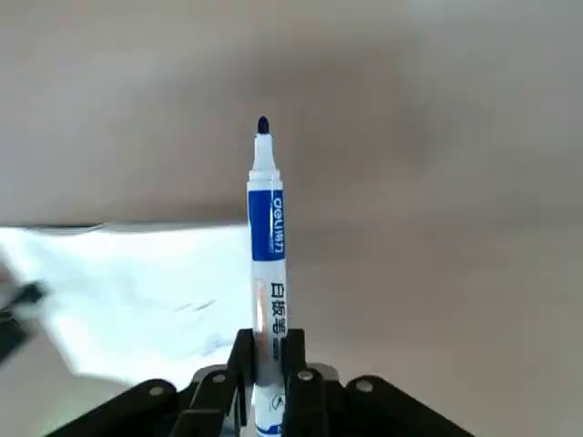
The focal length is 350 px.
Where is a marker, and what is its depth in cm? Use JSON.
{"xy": [264, 186], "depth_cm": 13.7}
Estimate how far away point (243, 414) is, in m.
0.12
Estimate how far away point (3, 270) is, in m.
0.38
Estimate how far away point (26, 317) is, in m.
0.42
